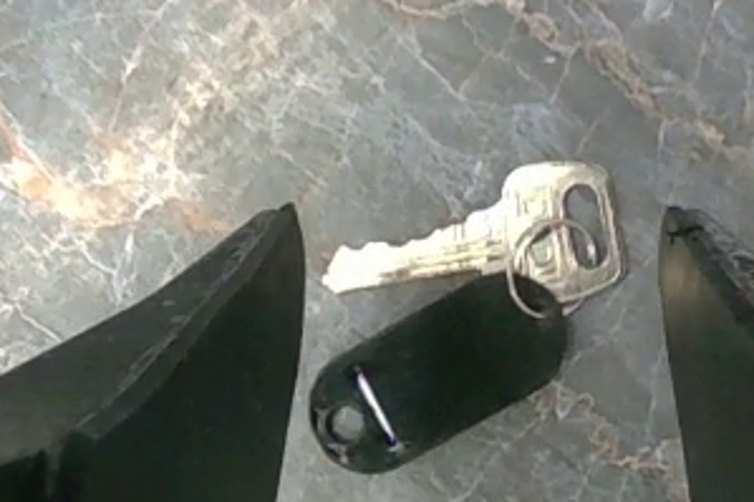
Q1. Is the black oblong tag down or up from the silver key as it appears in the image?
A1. down

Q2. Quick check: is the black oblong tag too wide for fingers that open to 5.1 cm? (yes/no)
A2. no

